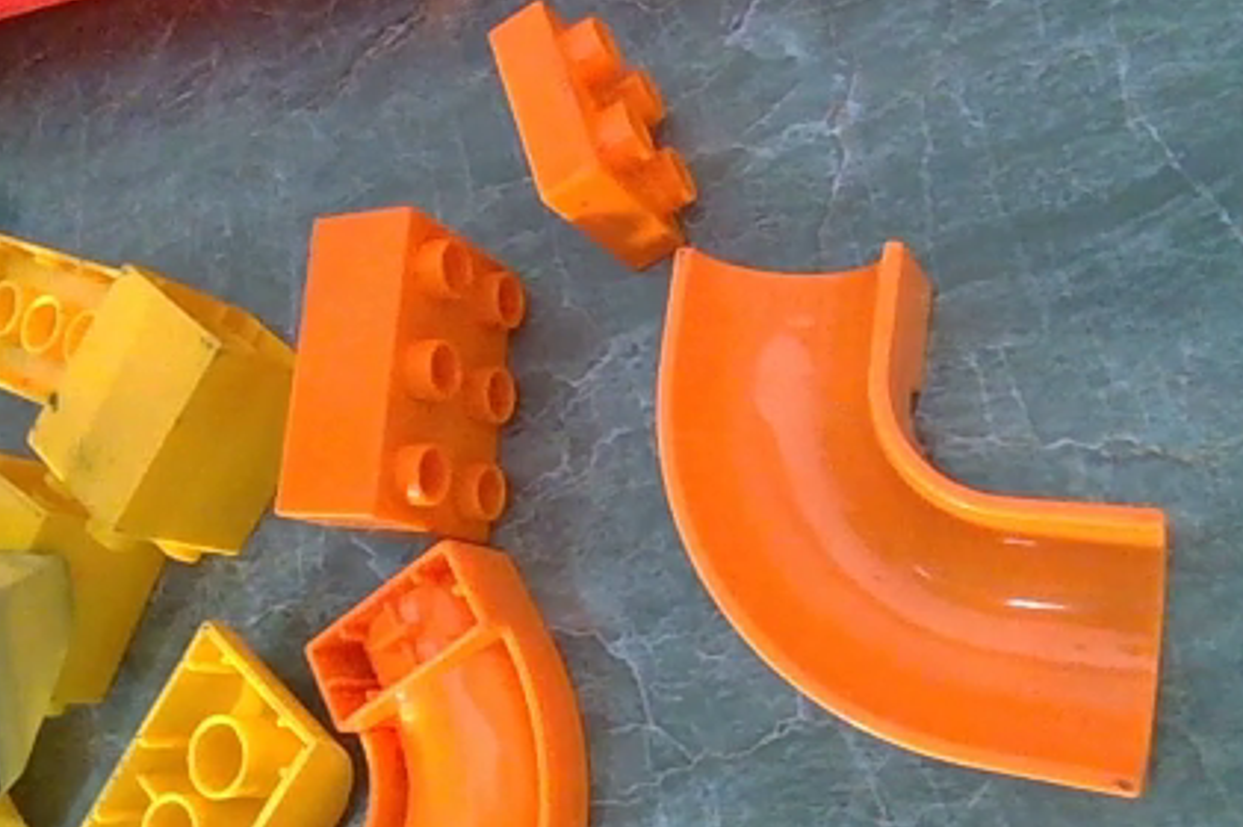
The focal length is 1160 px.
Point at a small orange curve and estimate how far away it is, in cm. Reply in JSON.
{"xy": [978, 627], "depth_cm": 14.1}
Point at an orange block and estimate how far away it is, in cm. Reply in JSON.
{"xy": [400, 406], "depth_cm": 17.1}
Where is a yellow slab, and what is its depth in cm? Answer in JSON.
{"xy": [217, 810], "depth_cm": 18.7}
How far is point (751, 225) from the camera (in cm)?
17.9
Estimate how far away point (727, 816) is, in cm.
16.4
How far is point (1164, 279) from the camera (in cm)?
14.7
